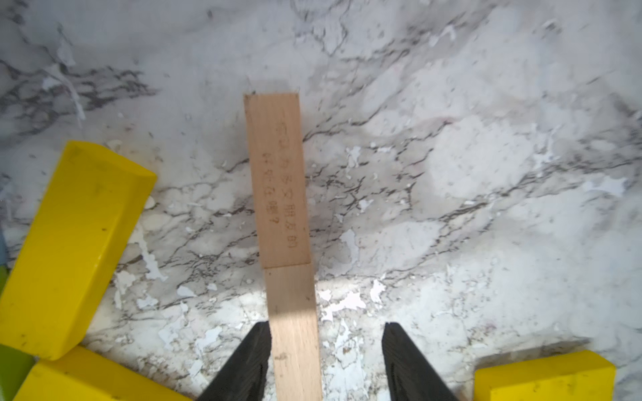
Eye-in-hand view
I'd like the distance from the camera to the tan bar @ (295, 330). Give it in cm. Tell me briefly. Roughly 11.1 centimetres.
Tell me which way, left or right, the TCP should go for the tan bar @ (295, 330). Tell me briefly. Pretty sure it's left.
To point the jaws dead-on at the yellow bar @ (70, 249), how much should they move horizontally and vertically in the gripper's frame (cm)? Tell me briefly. I'd say 11.1 centimetres to the left and 2.7 centimetres up.
